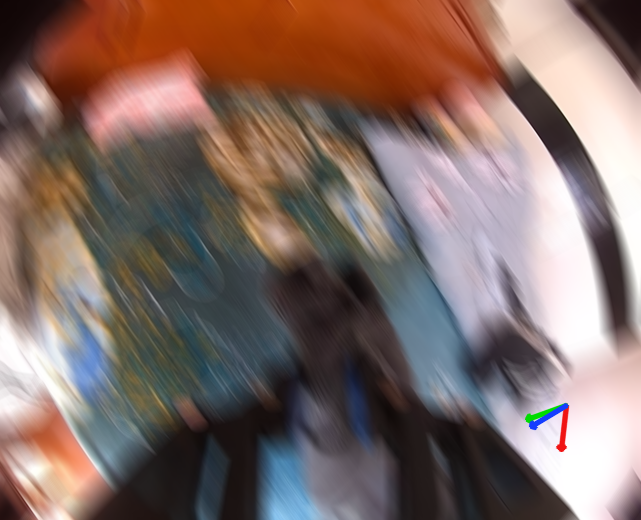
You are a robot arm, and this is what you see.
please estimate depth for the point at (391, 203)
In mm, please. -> 518 millimetres
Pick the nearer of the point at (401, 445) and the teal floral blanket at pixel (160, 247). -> The point at (401, 445)
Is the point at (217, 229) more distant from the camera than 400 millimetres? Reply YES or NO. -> NO
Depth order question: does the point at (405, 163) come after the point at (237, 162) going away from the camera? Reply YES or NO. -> YES
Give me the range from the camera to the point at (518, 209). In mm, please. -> 712 millimetres
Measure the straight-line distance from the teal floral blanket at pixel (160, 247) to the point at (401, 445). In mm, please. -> 287 millimetres
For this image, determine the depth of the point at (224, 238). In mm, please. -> 287 millimetres
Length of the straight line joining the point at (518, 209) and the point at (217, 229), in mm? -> 1013 millimetres
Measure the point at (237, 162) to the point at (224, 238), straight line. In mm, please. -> 136 millimetres
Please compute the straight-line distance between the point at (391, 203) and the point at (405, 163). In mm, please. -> 101 millimetres
